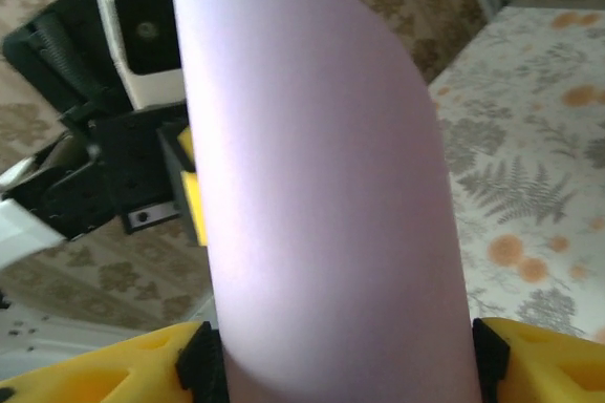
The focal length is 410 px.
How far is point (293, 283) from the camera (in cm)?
7.4
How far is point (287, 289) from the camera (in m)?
0.074
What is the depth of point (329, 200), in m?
0.074
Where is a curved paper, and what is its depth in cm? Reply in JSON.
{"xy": [325, 214], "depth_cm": 7.4}
